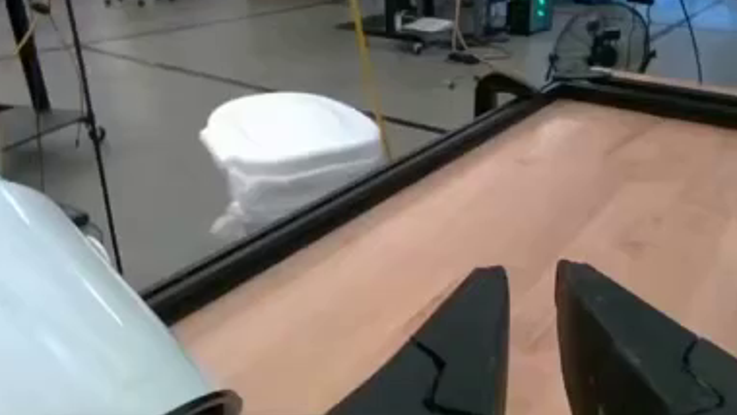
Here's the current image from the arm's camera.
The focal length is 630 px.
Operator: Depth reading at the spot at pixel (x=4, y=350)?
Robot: 0.170 m
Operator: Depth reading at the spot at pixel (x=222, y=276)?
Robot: 0.428 m
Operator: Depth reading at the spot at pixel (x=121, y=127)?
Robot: 3.314 m
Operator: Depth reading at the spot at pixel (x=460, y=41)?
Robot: 4.481 m
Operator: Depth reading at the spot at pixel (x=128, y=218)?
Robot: 2.415 m
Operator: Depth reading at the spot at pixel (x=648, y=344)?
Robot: 0.070 m
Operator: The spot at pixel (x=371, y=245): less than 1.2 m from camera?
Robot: yes
